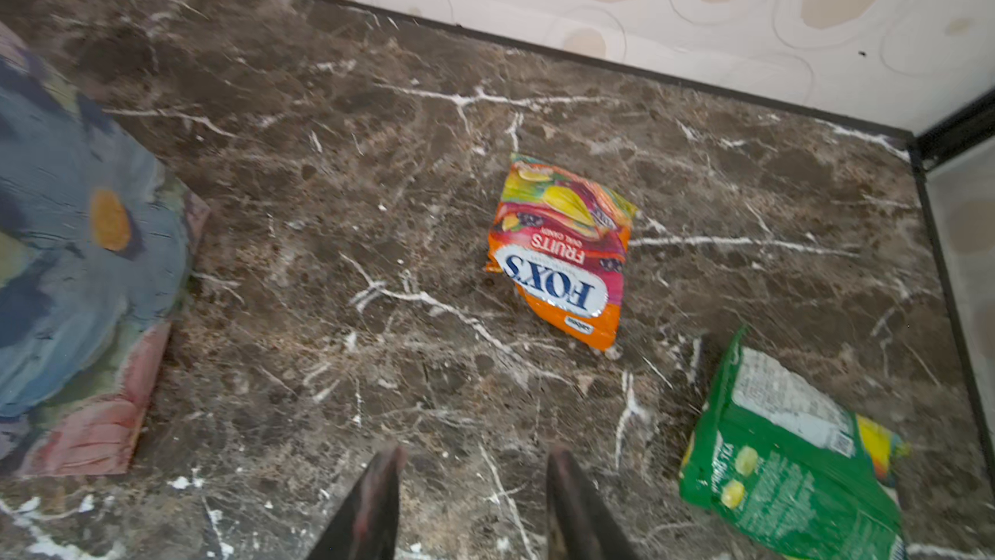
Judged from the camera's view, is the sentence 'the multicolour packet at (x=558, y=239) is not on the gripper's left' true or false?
true

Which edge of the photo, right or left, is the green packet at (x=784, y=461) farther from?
left

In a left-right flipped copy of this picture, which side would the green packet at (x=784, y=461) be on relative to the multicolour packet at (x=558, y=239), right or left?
left

